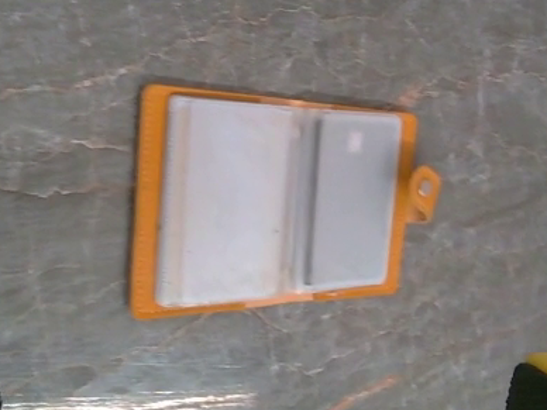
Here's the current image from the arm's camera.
Operator: How much distance separates the camera from the surface at <47, 16>?
Options: 0.214 metres | 0.120 metres
Robot: 0.214 metres
Operator: Ranking the surface at <234, 55> and the surface at <409, 341> by distance from the camera, which comes out farther?
Options: the surface at <409, 341> | the surface at <234, 55>
Robot: the surface at <409, 341>
Operator: camera to the surface at <262, 247> distance pls
Options: 0.192 metres | 0.385 metres | 0.545 metres | 0.272 metres
Robot: 0.272 metres
